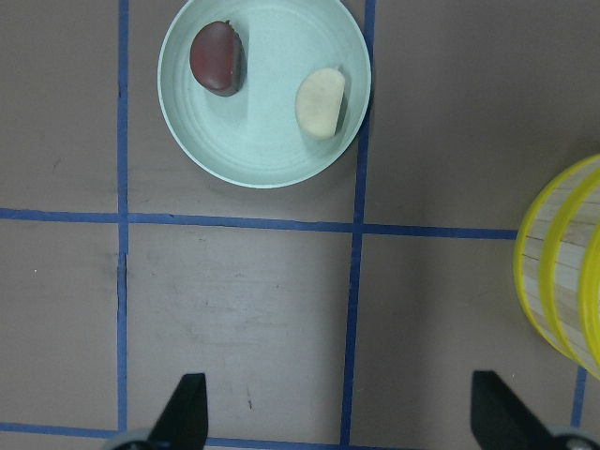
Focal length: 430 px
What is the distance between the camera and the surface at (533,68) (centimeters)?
41.6 centimetres.
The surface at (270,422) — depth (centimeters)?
46.0 centimetres.
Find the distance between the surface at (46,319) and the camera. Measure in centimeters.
45.8 centimetres.
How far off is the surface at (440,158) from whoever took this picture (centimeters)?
42.8 centimetres.
